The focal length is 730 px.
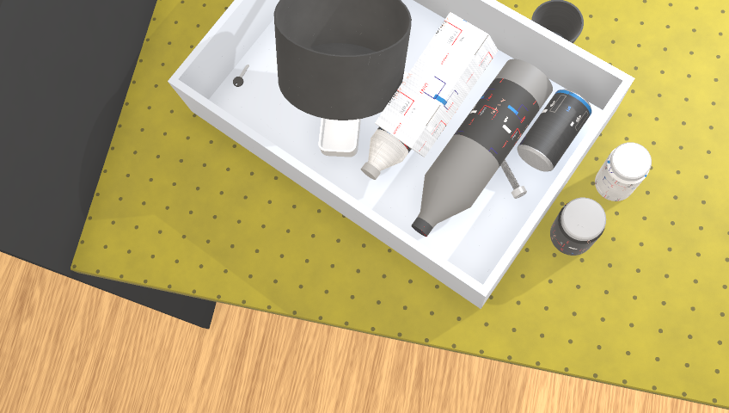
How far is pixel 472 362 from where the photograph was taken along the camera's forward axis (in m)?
1.87

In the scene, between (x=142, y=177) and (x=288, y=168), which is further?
(x=142, y=177)

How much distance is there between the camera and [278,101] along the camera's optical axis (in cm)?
126.1

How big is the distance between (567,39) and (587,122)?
15.0cm

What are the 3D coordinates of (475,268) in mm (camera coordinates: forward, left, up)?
(1147, -176, -97)

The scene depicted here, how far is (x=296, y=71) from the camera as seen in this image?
103.7cm

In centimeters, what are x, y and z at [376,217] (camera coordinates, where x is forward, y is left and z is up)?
(106.4, -1.8, -1.6)

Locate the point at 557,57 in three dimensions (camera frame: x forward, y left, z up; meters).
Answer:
(1.147, -0.304, 0.235)

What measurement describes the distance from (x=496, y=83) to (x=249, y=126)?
42.3 cm

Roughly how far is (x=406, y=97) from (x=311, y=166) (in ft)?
0.75

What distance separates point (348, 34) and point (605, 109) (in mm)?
422

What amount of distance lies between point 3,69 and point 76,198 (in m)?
0.29

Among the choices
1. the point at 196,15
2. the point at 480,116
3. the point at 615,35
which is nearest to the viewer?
the point at 480,116

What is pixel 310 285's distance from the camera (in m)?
1.17

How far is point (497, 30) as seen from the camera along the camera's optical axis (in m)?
1.19

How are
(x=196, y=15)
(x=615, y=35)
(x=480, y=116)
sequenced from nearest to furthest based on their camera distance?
(x=480, y=116) < (x=615, y=35) < (x=196, y=15)

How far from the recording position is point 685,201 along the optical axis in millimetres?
1147

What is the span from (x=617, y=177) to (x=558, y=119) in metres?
0.13

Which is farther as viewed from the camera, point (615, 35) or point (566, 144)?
point (615, 35)

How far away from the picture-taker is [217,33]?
117.9 cm

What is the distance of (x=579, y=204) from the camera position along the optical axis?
1.05 metres

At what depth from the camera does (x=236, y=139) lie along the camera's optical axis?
1.23m
